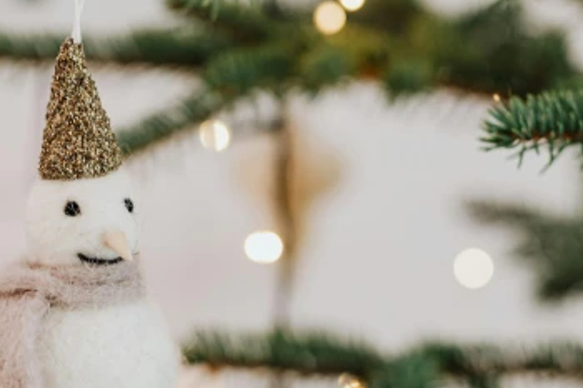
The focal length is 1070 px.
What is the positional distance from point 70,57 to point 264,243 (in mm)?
318

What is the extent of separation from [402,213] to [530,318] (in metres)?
0.21

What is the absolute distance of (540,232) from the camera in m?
0.85

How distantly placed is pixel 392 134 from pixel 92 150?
3.43 ft

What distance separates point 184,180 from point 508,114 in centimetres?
105

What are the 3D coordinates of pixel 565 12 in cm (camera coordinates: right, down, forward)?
(36, -24, 145)

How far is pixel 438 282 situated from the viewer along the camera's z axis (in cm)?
145

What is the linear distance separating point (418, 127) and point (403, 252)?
167 mm

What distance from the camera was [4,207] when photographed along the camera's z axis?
144 cm

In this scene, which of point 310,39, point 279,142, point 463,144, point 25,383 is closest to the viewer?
point 25,383

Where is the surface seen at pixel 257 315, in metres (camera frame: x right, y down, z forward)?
(-0.05, 0.17, 1.47)

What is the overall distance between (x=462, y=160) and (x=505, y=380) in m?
0.76

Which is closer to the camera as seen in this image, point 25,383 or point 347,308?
point 25,383

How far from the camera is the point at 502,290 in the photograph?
145 centimetres

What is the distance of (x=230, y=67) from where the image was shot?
56 cm

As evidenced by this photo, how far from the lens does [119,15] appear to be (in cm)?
140

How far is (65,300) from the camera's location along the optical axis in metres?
0.40

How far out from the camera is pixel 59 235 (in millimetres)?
407

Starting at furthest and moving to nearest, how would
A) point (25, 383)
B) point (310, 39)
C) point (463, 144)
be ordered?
point (463, 144) → point (310, 39) → point (25, 383)

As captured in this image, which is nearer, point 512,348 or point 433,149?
point 512,348

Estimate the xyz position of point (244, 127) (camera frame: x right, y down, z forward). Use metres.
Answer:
(-0.03, -0.04, 0.70)

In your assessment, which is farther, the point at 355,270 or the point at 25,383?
the point at 355,270

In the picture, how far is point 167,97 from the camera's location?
145 centimetres
